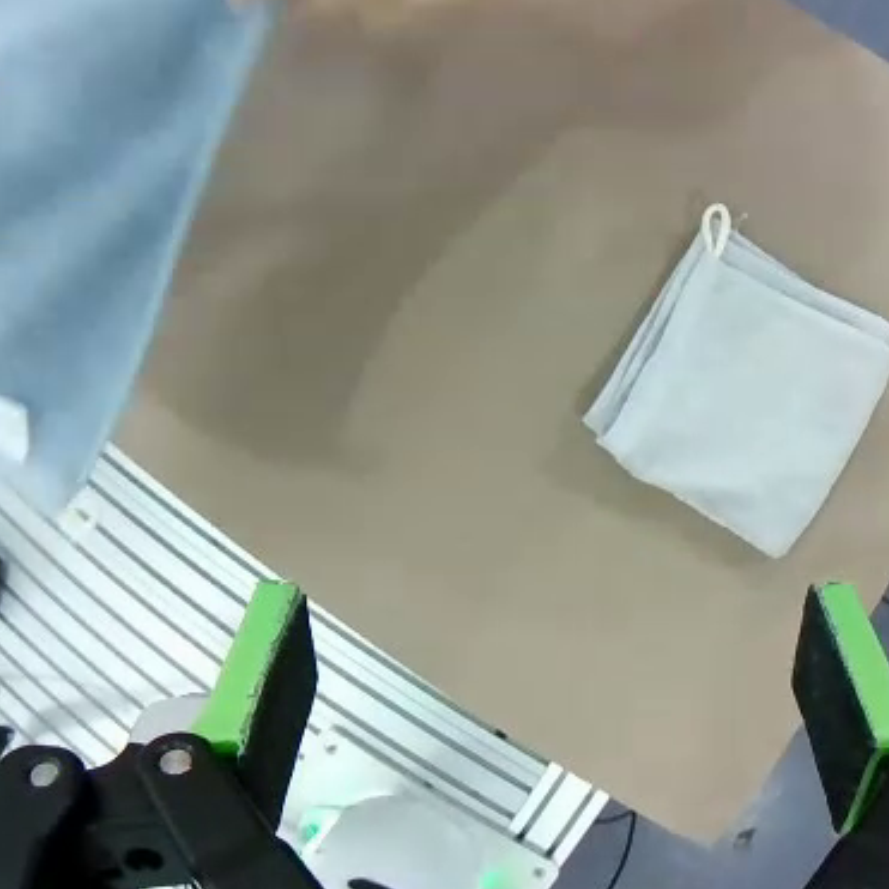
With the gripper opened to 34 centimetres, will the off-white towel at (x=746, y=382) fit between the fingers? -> Yes
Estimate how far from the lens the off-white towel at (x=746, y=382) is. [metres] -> 0.587 metres
